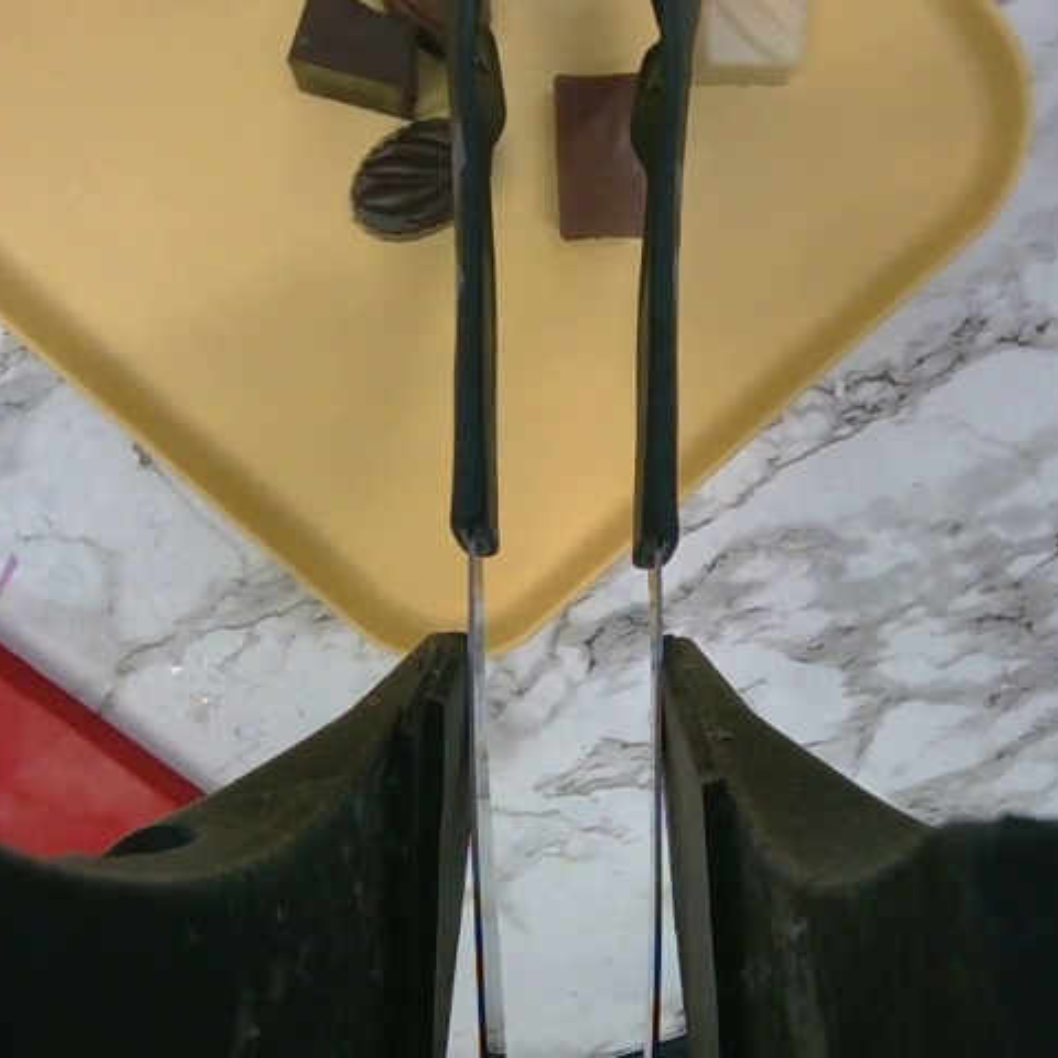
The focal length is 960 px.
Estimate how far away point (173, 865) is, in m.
0.061
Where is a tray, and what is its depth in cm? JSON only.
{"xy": [78, 142], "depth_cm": 21.9}
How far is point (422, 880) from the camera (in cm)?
9.8
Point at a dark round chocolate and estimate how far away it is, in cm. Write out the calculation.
Location: (397, 192)
Endpoints: (399, 130), (403, 238)
Apparent size = sqrt((403 - 399)^2 + (238 - 130)^2) = 108 px
True size ≈ 2.4 cm
Depth = focal length * true size / apparent size = 960 * 2.4 / 108 = 21.3 cm
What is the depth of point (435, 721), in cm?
10.6
